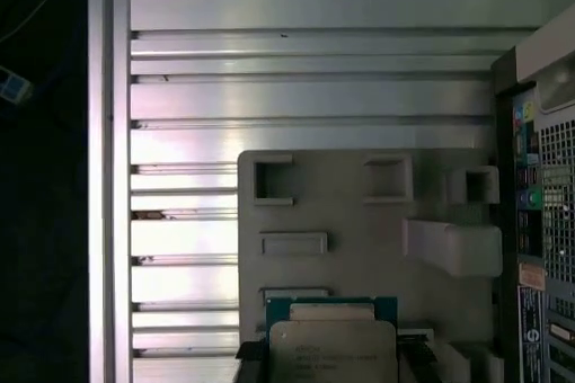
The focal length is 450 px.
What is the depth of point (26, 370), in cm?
118.4
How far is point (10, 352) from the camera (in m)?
1.182
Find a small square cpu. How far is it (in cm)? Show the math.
Position in the image: (333, 346)
Edges: (270, 373), (396, 373)
Span in pixels = 396 − 270 = 126 px
Real span ≈ 4.0 cm
Distance = focal length × real span / span in pixels = 450 × 4.0 / 126 = 14.3 cm
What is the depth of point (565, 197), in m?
0.307
